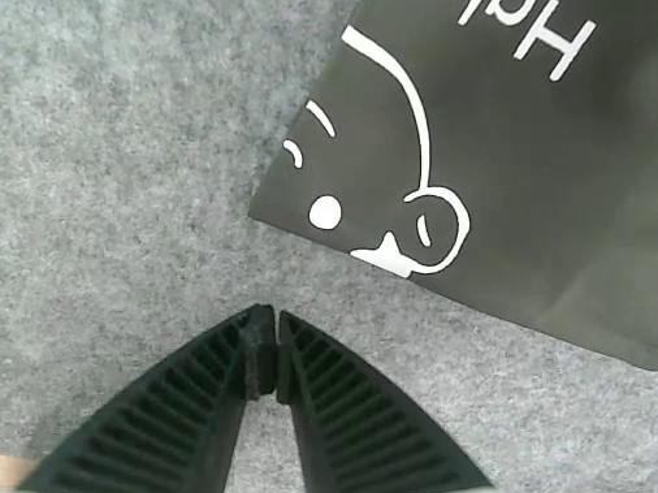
Taking depth into account, what's the distance between the black shirt near (509, 124) and the spot at (581, 455), in millimeters? A rough figure will do. Leave out the unit. Answer: 155
Taking depth into account, what's the distance between the spot at (121, 56) and the spot at (224, 342), in millimeters? A rough figure will do. Leave out the unit. Answer: 108
Taking depth into account, what's the distance between the spot at (212, 142) and the spot at (11, 439), in millimeters? A rough figure will do. Leave out the unit. Answer: 143
Taking depth into account, what's the distance between the spot at (155, 324) and the spot at (185, 253), in millimeters? A rough figure will do. Leave out the unit. Answer: 31
If I'm looking through this camera, how far away is the black shirt near (509, 124), in millimeters? A rough figure will do. Leave out the unit. Answer: 183
How far does the spot at (155, 324) lie from the point of view of this shot, in millimeters? A rough figure will do. Leave out the unit. Answer: 216
What is the distance between the camera and the spot at (11, 439), in millimeters? A rough figure will do. Leave out the unit. Answer: 228
